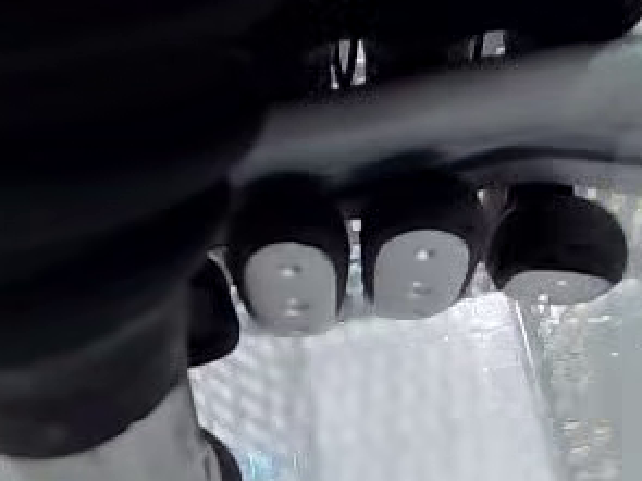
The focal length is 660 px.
Q: Going by depth from the camera, is the spot at pixel column 40, row 405 the nearer one relative to the spot at pixel column 425, row 381?
1: No
2: Yes
A: 2
Q: What's the range from the camera to the spot at pixel column 523, row 42?
1: 2.7 centimeters
2: 3.8 centimeters
3: 7.6 centimeters
4: 5.4 centimeters
A: 3
Q: depth of the spot at pixel column 360, row 368
1: 38.1 centimeters
2: 19.0 centimeters
3: 153.2 centimeters
4: 76.4 centimeters
A: 1
Q: How far from the spot at pixel column 360, row 368 is the spot at pixel column 16, row 449?
1: 31.8 centimeters
2: 7.0 centimeters
3: 3.3 centimeters
4: 15.0 centimeters
A: 1
Q: The spot at pixel column 16, row 449 and the spot at pixel column 599, row 277: which one is nearer to the camera?
1: the spot at pixel column 599, row 277
2: the spot at pixel column 16, row 449
A: 2
Q: In this picture, how far from the camera is the spot at pixel column 312, row 149?
1: 4.6 centimeters
2: 8.6 centimeters
A: 2
Q: Not the pixel distance, the real one: how far is the spot at pixel column 599, row 277 from the spot at pixel column 523, row 42?
1: 1.0 centimeters
2: 3.5 centimeters
3: 1.9 centimeters
A: 2
